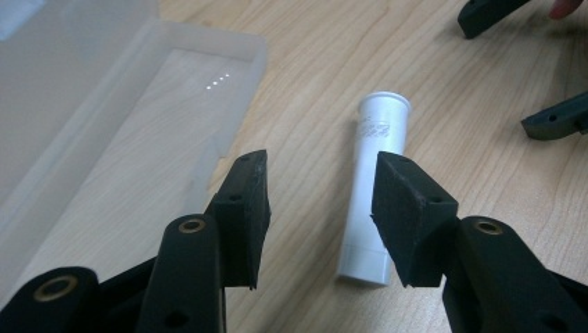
Operator: Can you measure point (278, 292) to the wooden table at (458, 89)? Answer in meters. Answer in JSON.
Robot: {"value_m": 0.15}
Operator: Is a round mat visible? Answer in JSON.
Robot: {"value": false}
